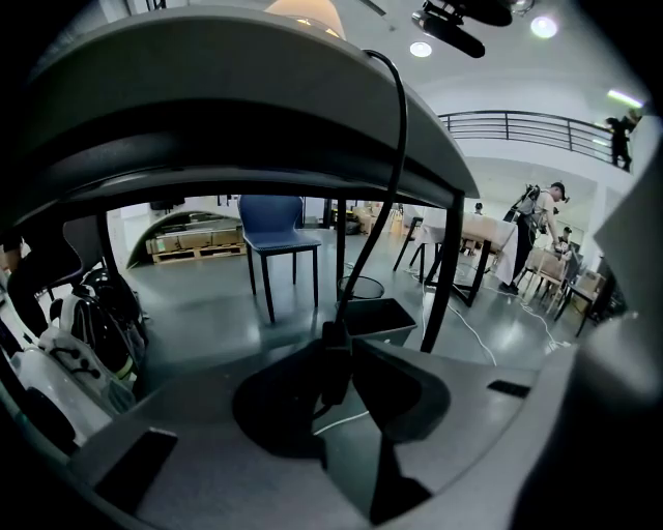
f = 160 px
The point at (354, 225) and the point at (297, 287) differ in depth, and the closer of them is the point at (297, 287).
The direct distance between the point at (267, 237) and the point at (354, 225) works out to 3.0 m.
The real-world distance between the point at (233, 249) and the point at (189, 248) is approximately 0.6 m.
